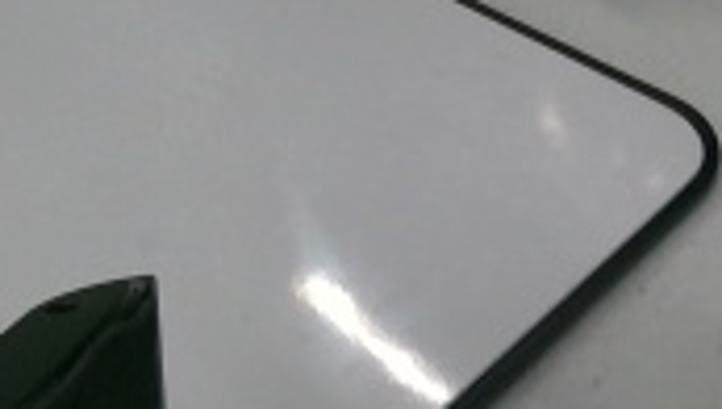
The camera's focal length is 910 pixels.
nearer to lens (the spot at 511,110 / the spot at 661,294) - The spot at 661,294.
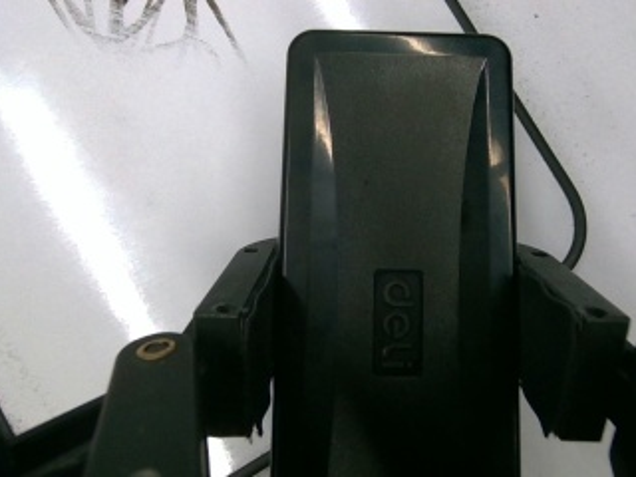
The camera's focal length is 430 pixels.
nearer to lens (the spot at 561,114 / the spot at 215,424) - The spot at 215,424.
